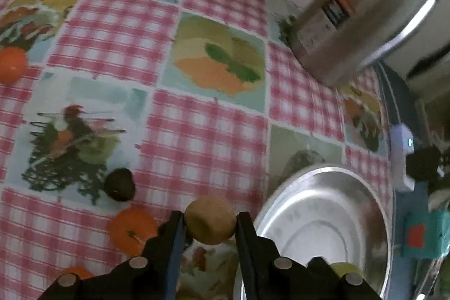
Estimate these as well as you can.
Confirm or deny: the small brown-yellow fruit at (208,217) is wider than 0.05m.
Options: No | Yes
No
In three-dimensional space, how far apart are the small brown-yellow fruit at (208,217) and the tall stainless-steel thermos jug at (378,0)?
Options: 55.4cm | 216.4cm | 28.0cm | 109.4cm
28.0cm
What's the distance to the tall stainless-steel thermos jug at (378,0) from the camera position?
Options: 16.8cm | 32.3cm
16.8cm
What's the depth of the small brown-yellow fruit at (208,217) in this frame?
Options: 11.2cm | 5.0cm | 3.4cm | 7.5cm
11.2cm
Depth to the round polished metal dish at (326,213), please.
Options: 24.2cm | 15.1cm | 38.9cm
24.2cm
